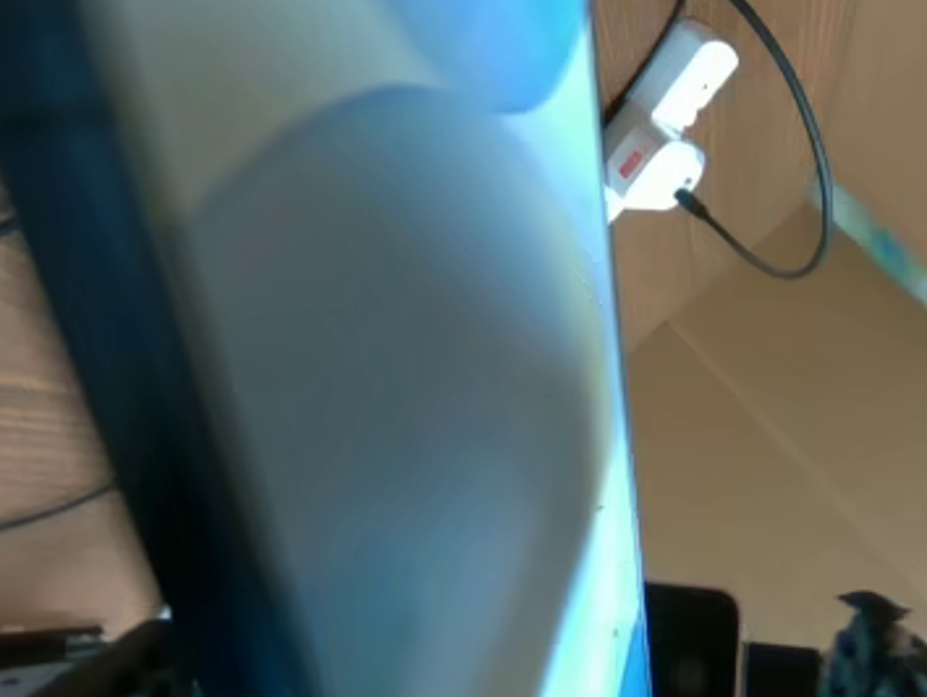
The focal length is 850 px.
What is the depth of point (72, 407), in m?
0.42
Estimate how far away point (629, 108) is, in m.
0.52
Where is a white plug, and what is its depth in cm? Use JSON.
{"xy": [655, 163], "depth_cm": 50.6}
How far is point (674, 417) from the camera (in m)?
0.98
